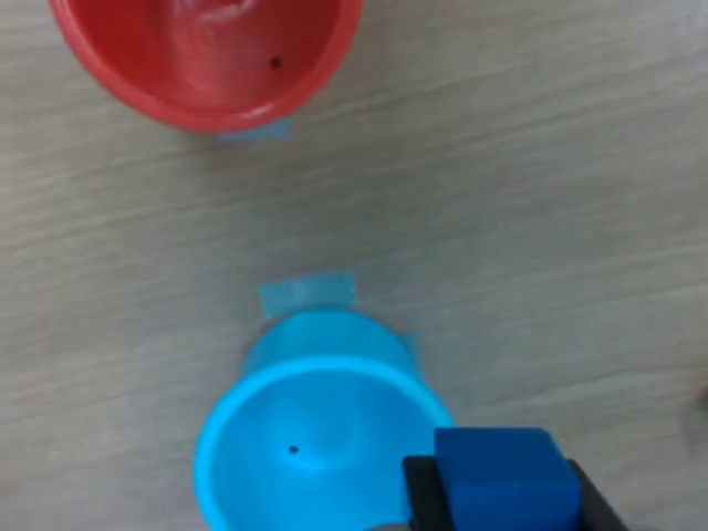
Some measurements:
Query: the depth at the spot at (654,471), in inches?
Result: 13.5 in
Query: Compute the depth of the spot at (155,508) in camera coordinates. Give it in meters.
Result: 0.338 m
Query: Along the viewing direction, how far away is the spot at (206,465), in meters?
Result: 0.248 m
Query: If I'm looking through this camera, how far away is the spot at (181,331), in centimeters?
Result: 31.3 cm
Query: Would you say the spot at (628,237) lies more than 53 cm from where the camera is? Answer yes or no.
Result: No
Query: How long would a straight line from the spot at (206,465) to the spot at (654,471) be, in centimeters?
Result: 22.8 cm
